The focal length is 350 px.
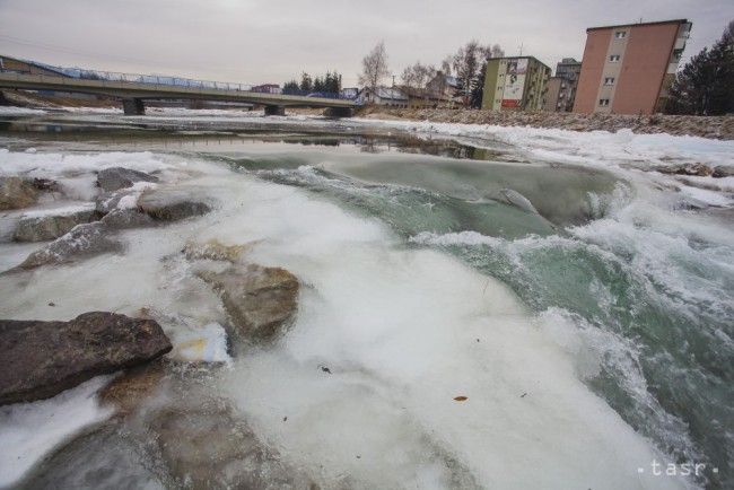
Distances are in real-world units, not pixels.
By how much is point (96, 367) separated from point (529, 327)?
3001 millimetres

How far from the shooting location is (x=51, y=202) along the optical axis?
4969mm

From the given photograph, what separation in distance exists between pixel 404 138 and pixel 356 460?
733 inches

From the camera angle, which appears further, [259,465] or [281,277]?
[281,277]

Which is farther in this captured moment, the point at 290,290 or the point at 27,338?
the point at 290,290

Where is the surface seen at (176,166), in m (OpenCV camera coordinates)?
(-3.71, -1.53, 6.86)

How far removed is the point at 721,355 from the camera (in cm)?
293

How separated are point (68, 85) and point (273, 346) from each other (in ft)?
142

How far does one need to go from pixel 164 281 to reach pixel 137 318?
3.21 ft

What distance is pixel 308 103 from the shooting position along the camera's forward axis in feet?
160

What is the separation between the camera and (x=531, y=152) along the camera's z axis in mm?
13781

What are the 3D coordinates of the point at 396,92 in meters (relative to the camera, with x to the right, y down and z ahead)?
(6.64, -33.97, 78.25)

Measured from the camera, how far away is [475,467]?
1.79 meters

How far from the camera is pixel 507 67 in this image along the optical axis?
2020 inches

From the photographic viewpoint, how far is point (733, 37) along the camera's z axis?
34.2 meters

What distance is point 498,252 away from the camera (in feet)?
14.1

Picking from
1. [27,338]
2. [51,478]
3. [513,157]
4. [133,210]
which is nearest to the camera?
[51,478]

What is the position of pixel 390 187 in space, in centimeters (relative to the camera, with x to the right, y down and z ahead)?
(43, -107, 662)

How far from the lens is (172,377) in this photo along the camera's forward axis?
213 cm

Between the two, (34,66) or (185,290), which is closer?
(185,290)

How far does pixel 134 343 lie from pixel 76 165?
5.74 m

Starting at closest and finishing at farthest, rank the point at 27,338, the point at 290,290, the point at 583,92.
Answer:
the point at 27,338 → the point at 290,290 → the point at 583,92

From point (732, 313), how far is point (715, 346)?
0.77 metres
